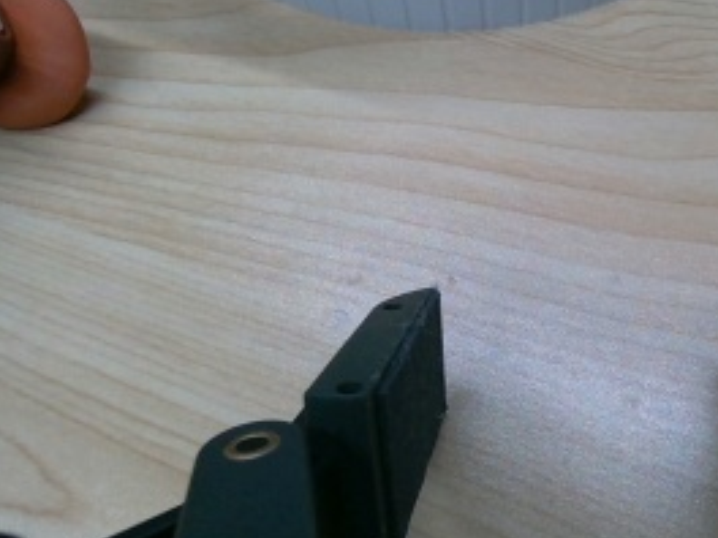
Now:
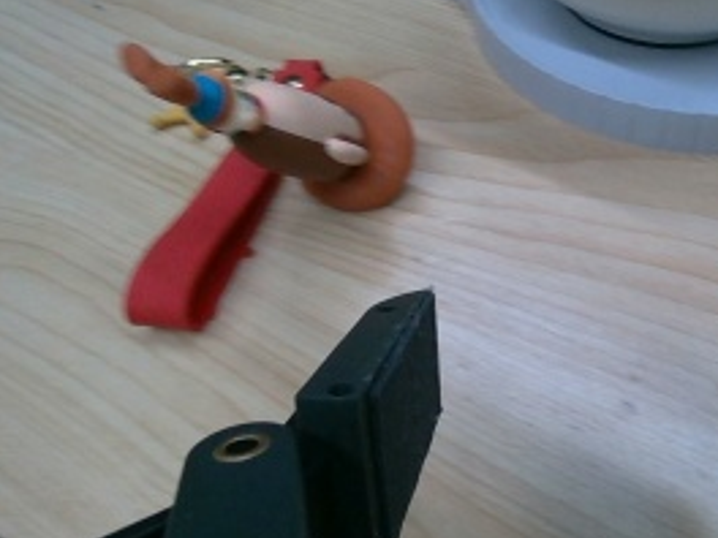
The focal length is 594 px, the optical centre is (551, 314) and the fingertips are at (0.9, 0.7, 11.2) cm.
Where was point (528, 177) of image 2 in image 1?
[250, 74]
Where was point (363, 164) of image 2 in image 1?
[5, 62]
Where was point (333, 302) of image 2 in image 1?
out of view
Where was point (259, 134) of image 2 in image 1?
out of view
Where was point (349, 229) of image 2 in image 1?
[18, 150]
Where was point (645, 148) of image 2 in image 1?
[392, 29]
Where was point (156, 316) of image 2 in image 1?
out of view
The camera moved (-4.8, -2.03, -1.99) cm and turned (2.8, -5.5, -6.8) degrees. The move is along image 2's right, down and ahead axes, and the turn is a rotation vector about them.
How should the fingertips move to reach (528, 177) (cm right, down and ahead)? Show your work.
Match in image 1: (250, 74)
Lens distortion: small
With the camera's turn undone = (250, 74) rotated by (-2.8, 5.5, 6.8) degrees = (350, 87)
Shift in x = 350 - 528 = -178 px
Pixels from centre = 350 - 551 = -201 px
Depth = (focal length * move right - pixels from centre * move ahead) / shift = (594 * (-4.8) - (-201) * (-1.99)) / (-178) = (-2851.2 - 399.99) / (-178) = -3251.19 / (-178) = 18.3 cm
Right of the camera = (x - centre x) * depth / focal length = (528 - 551) * 18.3 / 594 = -0.7 cm
Down from the camera = (y - centre y) * depth / focal length = (177 - 314) * 18.3 / 594 = -4.2 cm
From the fingertips = (right, down, depth) - fingertips = (-0.7, -4.2, 18.3) - (0.9, 0.7, 11.2) = (-1.6, -4.9, 7.1) cm
Between the fingers? no
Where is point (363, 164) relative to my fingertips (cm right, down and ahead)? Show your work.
Match in image 1: (5, 62)
Lens distortion: small
With the camera's turn undone = (5, 62) rotated by (-2.8, 5.5, 6.8) degrees = (139, 59)
Shift in x = 139 - 363 = -224 px
Pixels from centre = 139 - 551 = -412 px
Depth = (focal length * move right - pixels from centre * move ahead) / shift = (594 * (-4.8) - (-412) * (-1.99)) / (-224) = (-2851.2 - 819.88) / (-224) = -3671.08 / (-224) = 16.4 cm
Right of the camera = (x - centre x) * depth / focal length = (363 - 551) * 16.4 / 594 = -5.2 cm
Down from the camera = (y - centre y) * depth / focal length = (164 - 314) * 16.4 / 594 = -4.1 cm
From the fingertips = (right, down, depth) - fingertips = (-5.2, -4.1, 16.4) - (0.9, 0.7, 11.2) = (-6.1, -4.8, 5.2) cm
Between the fingers? no
